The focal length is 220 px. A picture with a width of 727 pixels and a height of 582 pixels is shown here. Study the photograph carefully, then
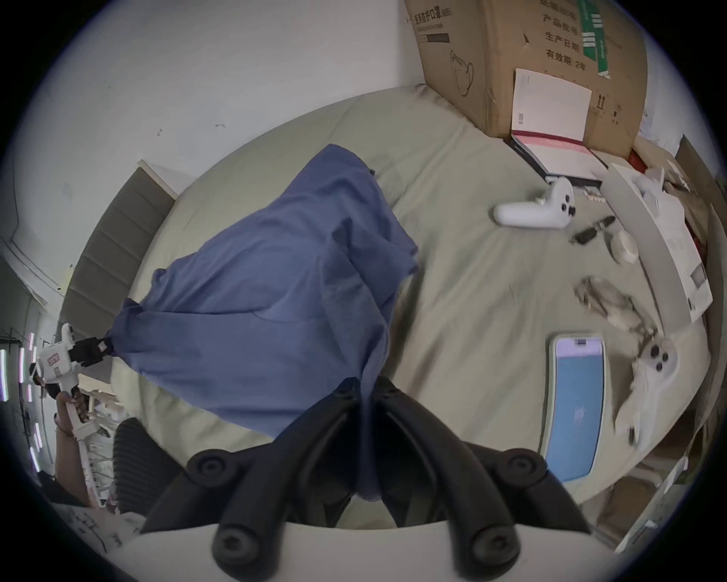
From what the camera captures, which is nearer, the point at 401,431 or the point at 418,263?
the point at 401,431

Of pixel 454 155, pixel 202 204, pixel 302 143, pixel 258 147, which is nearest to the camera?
pixel 454 155

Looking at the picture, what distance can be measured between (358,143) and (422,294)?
0.376 meters

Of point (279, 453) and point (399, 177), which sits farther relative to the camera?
point (399, 177)

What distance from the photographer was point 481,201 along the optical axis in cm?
24.5

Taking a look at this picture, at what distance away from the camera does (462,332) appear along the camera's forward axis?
0.189m

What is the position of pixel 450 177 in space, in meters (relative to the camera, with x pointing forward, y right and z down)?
(0.278, 0.130, -0.170)

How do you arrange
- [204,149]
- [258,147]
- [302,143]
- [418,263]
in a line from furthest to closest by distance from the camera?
[204,149]
[258,147]
[302,143]
[418,263]

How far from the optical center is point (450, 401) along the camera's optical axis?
0.167 metres

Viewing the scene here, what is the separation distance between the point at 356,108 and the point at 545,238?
0.691 meters

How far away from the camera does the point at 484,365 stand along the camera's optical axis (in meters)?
0.171

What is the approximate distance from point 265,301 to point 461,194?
0.963 ft

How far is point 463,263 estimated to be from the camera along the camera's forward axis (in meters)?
0.218

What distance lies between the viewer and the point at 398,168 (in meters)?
0.317

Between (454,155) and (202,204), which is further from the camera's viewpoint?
(202,204)

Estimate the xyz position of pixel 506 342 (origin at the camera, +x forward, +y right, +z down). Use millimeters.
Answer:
(172, 136, 49)

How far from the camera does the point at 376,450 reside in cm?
8.0

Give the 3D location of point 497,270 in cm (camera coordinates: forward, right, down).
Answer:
(20.3, 14.5, -2.3)

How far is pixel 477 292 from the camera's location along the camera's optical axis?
201 mm

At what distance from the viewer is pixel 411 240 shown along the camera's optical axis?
0.235m

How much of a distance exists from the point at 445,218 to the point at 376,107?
53.8 cm

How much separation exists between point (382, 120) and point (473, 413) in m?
0.613

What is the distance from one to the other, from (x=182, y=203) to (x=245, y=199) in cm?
71.0
